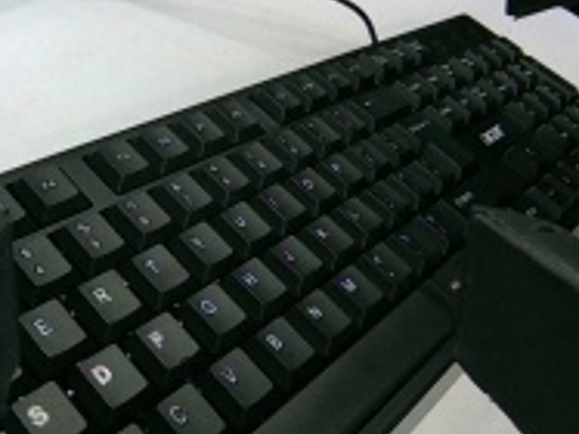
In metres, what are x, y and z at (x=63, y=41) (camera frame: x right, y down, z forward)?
(-0.101, -0.078, 0.286)

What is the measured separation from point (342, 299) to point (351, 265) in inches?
0.77

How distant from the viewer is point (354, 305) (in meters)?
0.212

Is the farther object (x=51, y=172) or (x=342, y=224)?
(x=342, y=224)

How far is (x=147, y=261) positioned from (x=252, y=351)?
3.8 cm

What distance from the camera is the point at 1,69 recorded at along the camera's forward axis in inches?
10.14

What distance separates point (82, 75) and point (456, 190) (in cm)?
16.1

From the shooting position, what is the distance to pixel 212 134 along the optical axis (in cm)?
24.0

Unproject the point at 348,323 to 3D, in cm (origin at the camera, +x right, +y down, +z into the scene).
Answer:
(1.6, 3.1, 20.5)

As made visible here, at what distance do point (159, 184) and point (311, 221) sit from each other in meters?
0.056

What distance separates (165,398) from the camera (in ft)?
0.532

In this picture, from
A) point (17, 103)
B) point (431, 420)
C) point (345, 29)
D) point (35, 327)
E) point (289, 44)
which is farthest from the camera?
point (345, 29)

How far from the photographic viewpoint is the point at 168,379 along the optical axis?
168 mm

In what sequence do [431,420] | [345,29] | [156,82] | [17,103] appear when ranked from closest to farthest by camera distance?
[431,420]
[17,103]
[156,82]
[345,29]

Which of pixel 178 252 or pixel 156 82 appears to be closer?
pixel 178 252

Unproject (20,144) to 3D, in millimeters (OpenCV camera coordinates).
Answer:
(-98, -26, 232)

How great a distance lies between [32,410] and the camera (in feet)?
0.477

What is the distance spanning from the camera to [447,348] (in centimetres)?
22.2

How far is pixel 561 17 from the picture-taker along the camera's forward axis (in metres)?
0.550

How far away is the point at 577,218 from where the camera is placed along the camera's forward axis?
312 mm

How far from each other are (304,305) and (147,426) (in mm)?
62

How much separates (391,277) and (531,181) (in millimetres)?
120

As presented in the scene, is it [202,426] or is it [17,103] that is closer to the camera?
[202,426]
